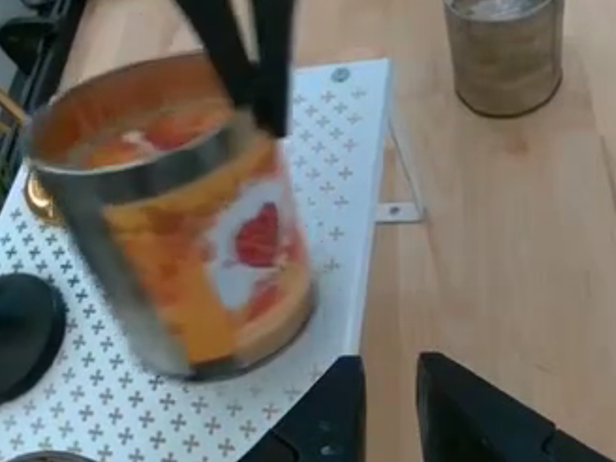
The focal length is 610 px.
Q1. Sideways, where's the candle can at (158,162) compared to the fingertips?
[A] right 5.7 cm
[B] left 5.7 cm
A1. [B]

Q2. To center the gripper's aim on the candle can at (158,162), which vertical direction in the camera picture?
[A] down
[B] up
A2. [B]

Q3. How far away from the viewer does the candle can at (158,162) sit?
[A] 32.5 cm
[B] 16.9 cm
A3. [B]

